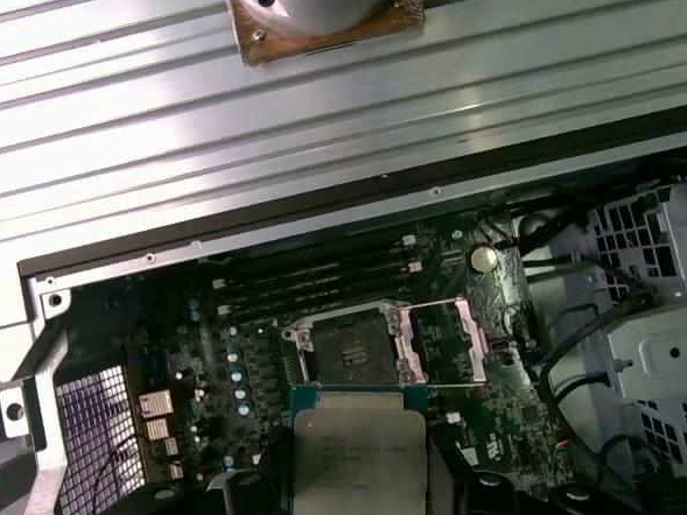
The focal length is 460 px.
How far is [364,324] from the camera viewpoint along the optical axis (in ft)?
1.173

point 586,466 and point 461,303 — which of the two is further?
point 586,466

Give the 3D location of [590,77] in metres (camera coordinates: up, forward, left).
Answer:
(0.151, 0.391, -0.207)

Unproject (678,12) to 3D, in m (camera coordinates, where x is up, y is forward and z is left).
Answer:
(0.204, 0.391, -0.278)

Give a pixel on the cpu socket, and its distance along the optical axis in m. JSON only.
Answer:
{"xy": [351, 352], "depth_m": 0.357}

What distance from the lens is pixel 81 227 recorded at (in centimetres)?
39.1

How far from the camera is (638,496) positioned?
1.021 ft

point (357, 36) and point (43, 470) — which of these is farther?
point (357, 36)

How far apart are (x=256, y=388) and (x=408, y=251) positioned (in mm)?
159

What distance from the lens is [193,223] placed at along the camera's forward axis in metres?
0.216

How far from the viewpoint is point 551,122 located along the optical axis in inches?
15.36

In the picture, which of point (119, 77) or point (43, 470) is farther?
point (119, 77)

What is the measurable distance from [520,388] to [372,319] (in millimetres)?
125

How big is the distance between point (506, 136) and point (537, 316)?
15.0 centimetres

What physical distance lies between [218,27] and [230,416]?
32.8cm

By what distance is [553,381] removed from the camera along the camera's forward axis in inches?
14.46

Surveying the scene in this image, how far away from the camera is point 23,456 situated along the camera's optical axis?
36.5 cm

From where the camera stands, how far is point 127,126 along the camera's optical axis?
39.6cm
